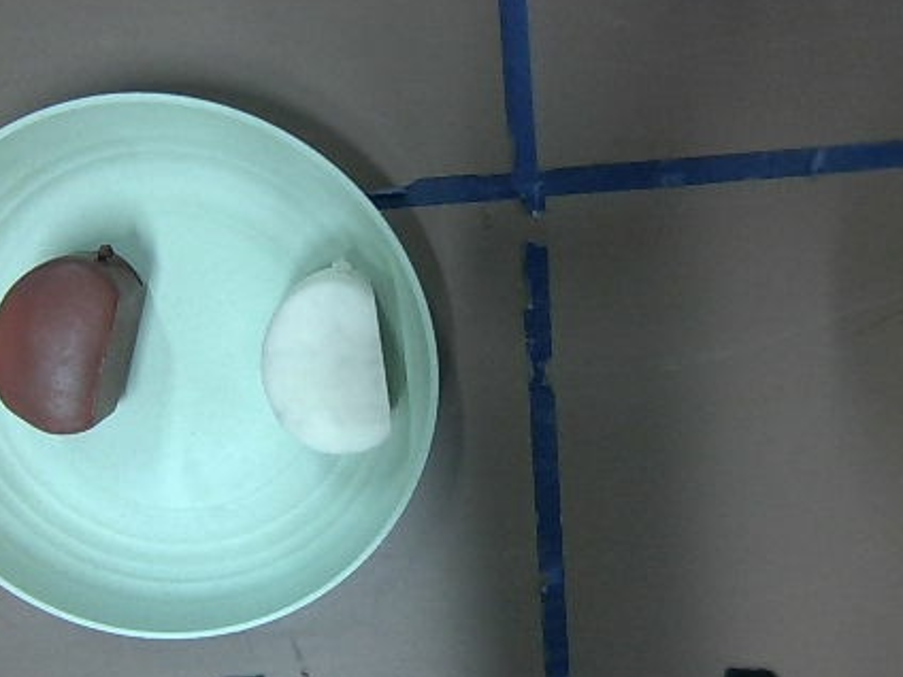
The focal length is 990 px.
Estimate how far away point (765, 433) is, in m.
0.384
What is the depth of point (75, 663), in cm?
40.4
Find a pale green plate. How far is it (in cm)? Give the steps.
Location: (179, 518)
Endpoints: (156, 94), (156, 635)
Size in pixels = 635 − 94 = 541 px
True size ≈ 19.7 cm
Distance = focal length × true size / size in pixels = 990 × 19.7 / 541 = 36.0 cm
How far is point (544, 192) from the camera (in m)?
0.362
